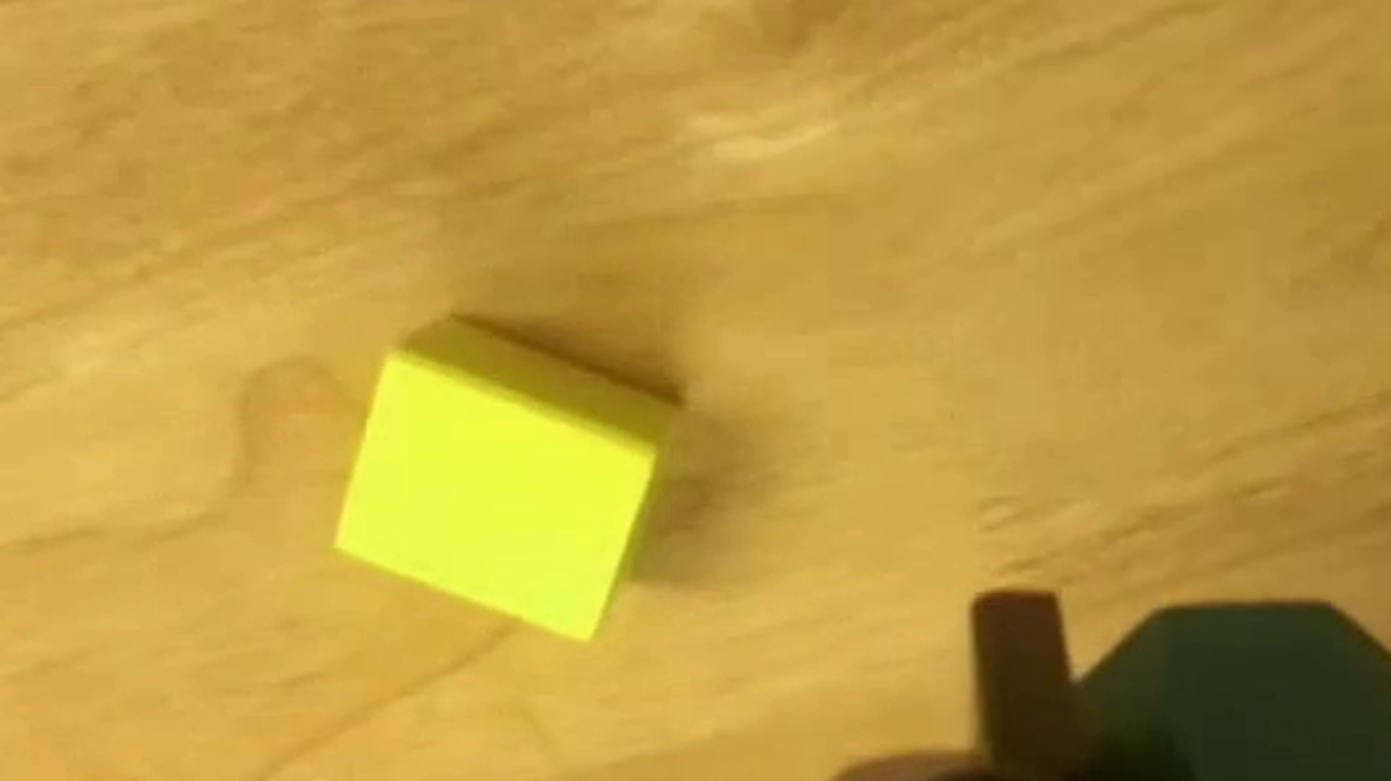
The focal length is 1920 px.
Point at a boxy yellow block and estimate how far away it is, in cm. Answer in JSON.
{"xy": [499, 491], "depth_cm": 23.3}
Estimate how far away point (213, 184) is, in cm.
25.2
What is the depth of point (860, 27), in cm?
23.7
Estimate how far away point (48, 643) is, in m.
0.282
